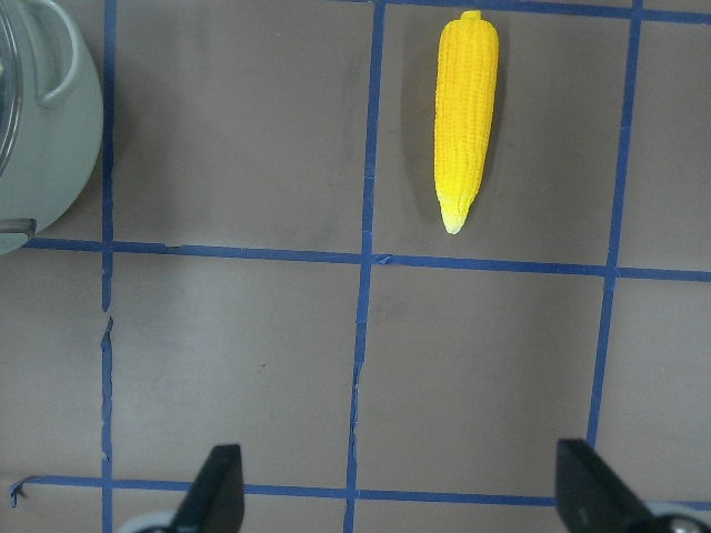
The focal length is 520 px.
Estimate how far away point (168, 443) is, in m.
0.511
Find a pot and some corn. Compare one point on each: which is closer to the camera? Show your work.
Pot: pixel (50, 91), depth ≈ 35.0 cm
Corn: pixel (468, 60), depth ≈ 42.9 cm
Compare the depths: 35.0 < 42.9
Closer to the camera: pot
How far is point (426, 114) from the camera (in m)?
0.477
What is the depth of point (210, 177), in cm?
48.1
